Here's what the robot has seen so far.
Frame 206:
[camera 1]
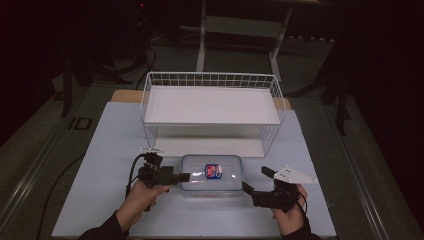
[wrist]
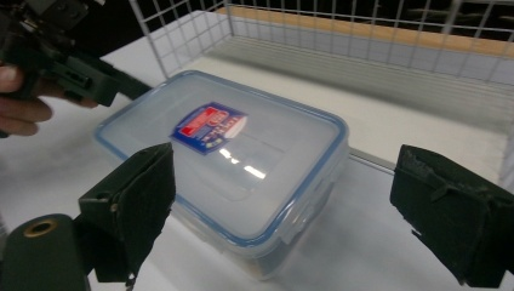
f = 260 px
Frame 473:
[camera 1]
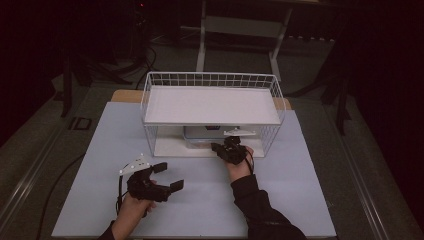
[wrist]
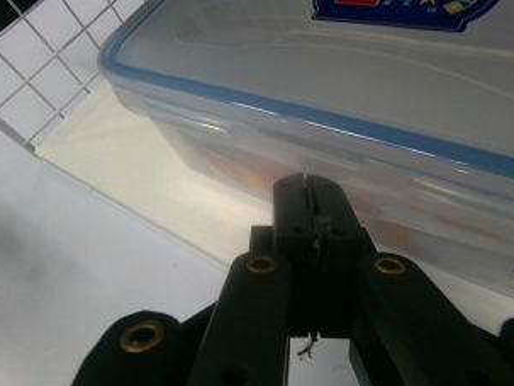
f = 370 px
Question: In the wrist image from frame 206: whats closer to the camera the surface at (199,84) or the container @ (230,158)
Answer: container @ (230,158)

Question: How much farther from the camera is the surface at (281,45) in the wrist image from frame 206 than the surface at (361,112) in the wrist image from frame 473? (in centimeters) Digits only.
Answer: 32.8

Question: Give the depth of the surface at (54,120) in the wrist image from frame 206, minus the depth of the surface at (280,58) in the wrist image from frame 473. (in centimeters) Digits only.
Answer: 27.4

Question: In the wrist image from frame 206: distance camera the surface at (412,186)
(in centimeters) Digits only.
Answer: 8.2

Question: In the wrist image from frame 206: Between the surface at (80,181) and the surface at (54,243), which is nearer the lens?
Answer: surface at (54,243)

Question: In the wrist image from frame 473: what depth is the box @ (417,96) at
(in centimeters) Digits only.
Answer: 8.4

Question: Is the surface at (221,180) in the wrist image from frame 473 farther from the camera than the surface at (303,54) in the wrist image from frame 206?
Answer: no

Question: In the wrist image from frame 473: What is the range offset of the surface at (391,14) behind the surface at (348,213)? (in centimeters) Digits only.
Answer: 2.0

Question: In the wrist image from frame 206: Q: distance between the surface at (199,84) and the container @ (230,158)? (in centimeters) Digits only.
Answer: 11.1

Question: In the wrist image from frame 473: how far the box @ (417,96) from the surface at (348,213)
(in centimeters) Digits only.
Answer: 3.2

